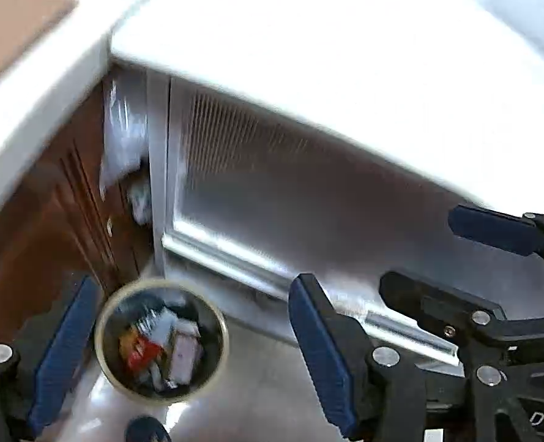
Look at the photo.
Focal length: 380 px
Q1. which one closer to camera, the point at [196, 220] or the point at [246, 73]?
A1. point at [246, 73]

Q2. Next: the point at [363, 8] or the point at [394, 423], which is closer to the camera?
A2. point at [394, 423]

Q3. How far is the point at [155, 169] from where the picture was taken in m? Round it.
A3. 0.38

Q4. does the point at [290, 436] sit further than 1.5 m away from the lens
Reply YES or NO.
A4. NO

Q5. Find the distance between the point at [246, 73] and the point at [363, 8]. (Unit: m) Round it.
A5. 0.17

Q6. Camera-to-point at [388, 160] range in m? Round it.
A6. 0.24

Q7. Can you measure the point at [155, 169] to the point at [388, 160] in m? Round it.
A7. 0.25

